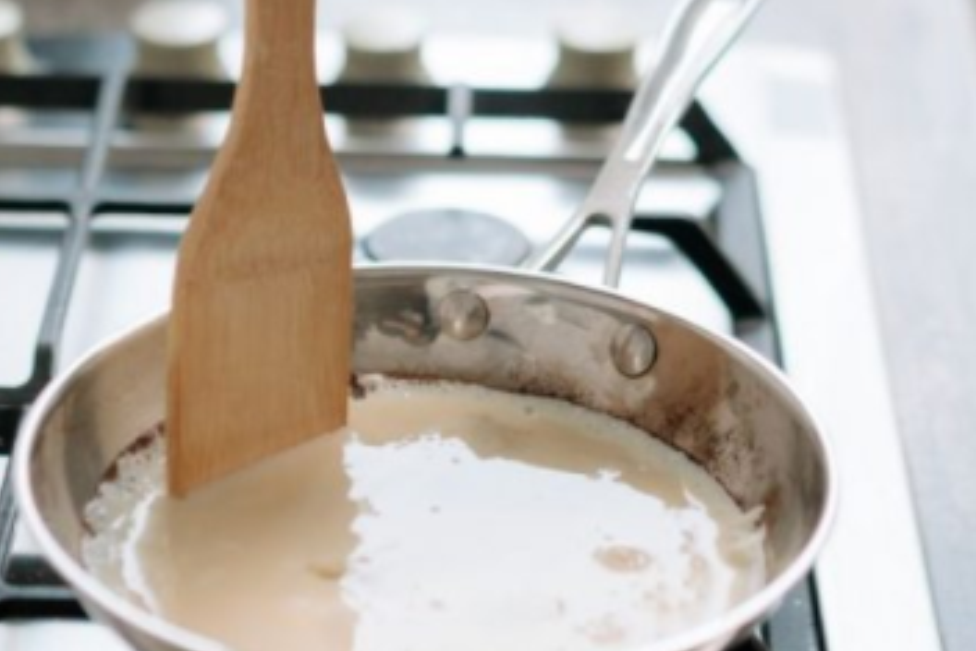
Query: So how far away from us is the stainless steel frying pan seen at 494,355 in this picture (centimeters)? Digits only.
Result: 106.4
